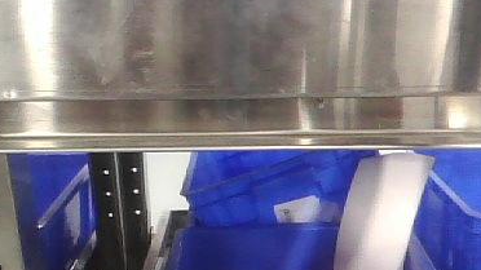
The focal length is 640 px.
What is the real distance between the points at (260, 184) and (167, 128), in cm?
60.0
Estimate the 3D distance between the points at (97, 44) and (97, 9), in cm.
1.9
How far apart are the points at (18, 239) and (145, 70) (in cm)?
26.8
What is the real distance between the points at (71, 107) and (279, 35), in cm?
13.5
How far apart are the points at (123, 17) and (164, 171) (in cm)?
183.2
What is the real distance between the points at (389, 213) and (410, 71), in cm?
59.7
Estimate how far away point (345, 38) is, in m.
0.343
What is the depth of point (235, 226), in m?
1.011
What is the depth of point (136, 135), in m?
0.391
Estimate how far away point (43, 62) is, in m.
0.348
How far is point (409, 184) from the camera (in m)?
0.922
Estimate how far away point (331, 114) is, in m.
0.385
